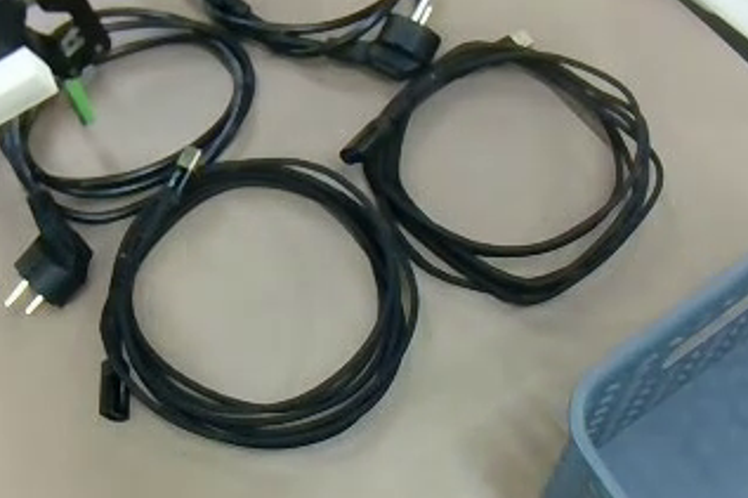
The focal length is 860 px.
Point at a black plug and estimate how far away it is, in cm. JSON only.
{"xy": [55, 263], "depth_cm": 44.6}
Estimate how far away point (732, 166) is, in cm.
47.1
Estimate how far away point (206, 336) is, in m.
0.457
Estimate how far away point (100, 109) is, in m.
0.522
